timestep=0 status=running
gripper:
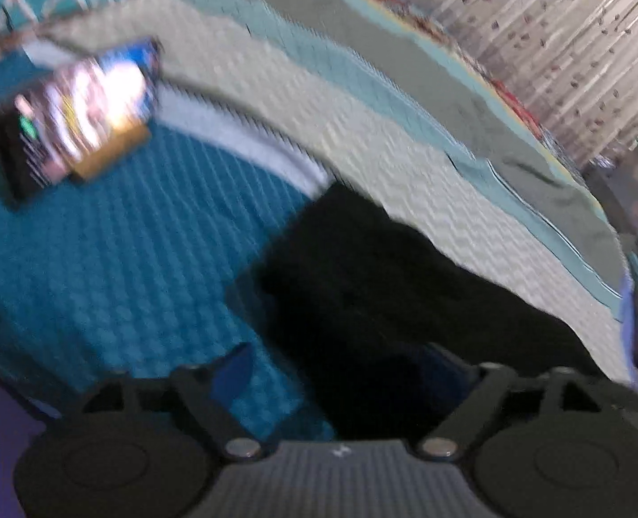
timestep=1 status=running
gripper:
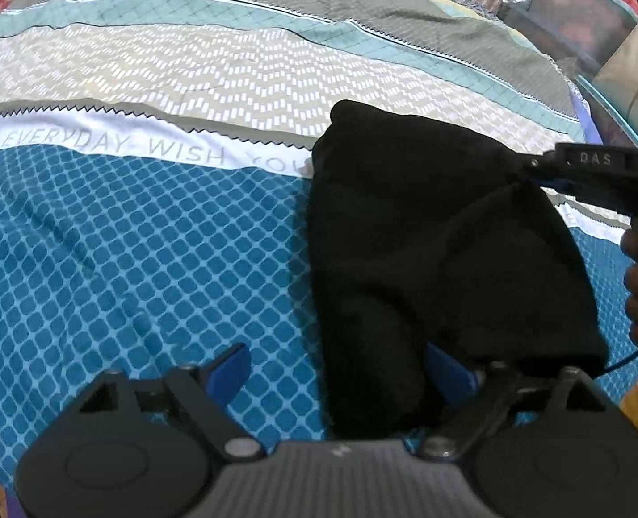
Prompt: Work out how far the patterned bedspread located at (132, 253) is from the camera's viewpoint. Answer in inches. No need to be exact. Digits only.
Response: 7

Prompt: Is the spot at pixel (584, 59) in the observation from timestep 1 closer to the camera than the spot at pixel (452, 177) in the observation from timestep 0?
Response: No.

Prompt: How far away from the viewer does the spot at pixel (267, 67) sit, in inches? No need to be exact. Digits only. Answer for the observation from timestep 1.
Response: 14

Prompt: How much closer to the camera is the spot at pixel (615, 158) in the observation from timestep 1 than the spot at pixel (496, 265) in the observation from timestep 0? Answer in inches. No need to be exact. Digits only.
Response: 12

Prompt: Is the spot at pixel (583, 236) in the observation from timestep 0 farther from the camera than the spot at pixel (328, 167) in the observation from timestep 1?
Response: Yes.

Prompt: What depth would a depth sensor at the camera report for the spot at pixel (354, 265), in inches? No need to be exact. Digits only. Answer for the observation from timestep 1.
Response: 6

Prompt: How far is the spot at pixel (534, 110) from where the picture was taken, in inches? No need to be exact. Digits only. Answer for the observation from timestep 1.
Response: 24

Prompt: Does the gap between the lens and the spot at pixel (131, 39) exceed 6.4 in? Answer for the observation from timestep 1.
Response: Yes.

